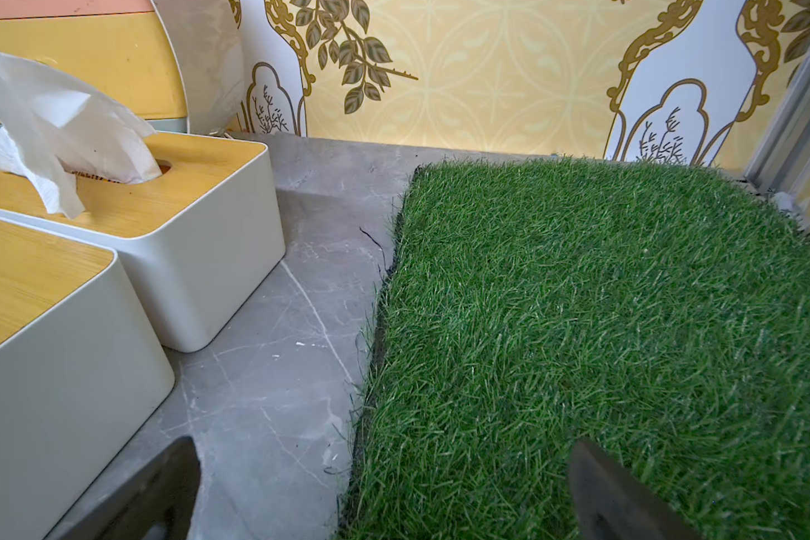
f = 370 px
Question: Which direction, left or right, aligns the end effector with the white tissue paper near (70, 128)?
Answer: Compared with the jaws, the white tissue paper near (70, 128) is off to the left.

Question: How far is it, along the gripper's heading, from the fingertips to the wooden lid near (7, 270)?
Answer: The forward distance from the fingertips along the approach axis to the wooden lid near (7, 270) is 9.9 cm.

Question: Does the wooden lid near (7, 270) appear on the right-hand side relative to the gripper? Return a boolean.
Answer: False

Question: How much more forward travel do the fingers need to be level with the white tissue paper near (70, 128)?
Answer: In the gripper's forward direction, the gap from the tips to the white tissue paper near (70, 128) measures 15.4 cm.

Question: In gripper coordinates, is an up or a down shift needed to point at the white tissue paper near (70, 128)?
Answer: For pointing at the white tissue paper near (70, 128), the required vertical shift in the gripper's own frame is up.

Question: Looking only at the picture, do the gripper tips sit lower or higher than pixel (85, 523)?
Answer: In the picture, the gripper tips appear higher than pixel (85, 523).

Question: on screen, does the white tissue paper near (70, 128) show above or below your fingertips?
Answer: The white tissue paper near (70, 128) appears above the fingertips in the image.

